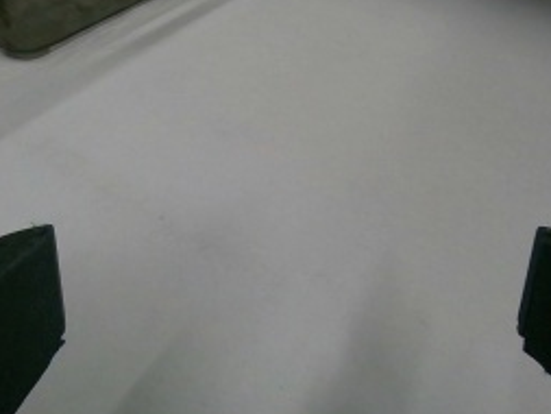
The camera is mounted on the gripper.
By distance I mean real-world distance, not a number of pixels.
The estimated distance from pixel (153,96) to pixel (79,81) is 3.2 cm.
In this image, the depth of pixel (445,225) is roughly 17.8 cm.
distance from pixel (144,51) to pixel (7,195) is roughly 10.2 cm
The image puts pixel (79,81) at a depth of 19.3 cm.
The distance from the camera to pixel (11,391) comes out to 7.2 cm.
In the real scene, pixel (491,64) and pixel (11,391) are separated by 28.5 cm, point to point.
